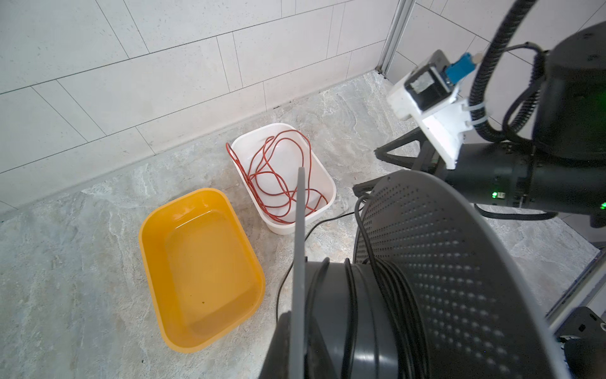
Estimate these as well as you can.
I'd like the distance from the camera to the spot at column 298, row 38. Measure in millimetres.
approximately 546 mm
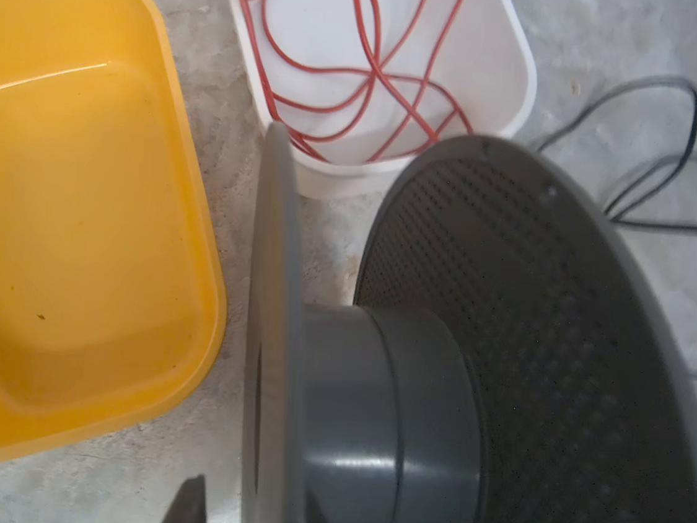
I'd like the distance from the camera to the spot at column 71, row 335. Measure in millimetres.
approximately 222 mm
